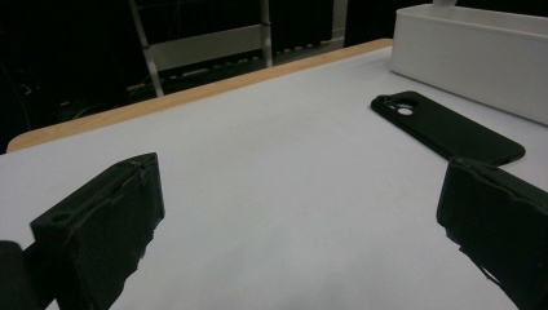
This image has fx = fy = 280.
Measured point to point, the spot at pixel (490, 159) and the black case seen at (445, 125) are 0.064 metres apart.
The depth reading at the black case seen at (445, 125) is 0.324 metres.
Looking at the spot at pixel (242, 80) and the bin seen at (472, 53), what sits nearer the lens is the bin seen at (472, 53).
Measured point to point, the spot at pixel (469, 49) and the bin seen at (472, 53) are 0.006 metres apart.
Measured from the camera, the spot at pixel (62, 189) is 0.277 metres away.
